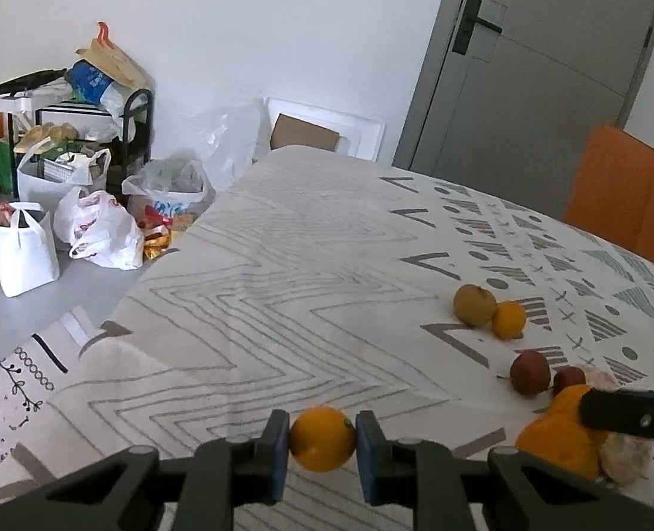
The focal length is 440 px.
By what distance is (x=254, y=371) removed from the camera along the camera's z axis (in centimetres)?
20.2

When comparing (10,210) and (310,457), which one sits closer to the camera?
(310,457)

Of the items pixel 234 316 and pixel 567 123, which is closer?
pixel 234 316

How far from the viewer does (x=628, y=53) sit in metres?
1.354

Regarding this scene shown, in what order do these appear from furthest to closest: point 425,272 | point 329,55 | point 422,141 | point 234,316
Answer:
1. point 422,141
2. point 329,55
3. point 425,272
4. point 234,316

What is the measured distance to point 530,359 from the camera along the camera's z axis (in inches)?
9.00

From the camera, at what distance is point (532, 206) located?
1.741m

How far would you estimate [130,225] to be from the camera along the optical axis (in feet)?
4.468

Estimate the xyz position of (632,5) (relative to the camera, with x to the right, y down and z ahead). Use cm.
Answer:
(122.6, -111.5, 124.2)

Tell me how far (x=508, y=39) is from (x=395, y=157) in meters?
0.670

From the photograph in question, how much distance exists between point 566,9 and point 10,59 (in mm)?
2405

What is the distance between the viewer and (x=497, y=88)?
5.000 feet

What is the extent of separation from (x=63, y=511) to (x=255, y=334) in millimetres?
165

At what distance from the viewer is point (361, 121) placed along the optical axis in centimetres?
164.0

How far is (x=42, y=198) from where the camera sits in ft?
4.342

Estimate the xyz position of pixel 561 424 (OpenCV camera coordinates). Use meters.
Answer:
(0.114, 0.073, 0.181)

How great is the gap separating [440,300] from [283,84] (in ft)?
5.014

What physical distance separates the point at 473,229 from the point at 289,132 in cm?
135.9

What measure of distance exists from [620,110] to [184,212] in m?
1.802

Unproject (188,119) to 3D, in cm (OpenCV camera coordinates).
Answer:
(-54.1, -58.8, 162.8)

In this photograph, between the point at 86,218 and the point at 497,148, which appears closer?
the point at 86,218

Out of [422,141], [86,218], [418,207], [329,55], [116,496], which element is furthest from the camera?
[422,141]

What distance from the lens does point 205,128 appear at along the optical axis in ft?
5.100
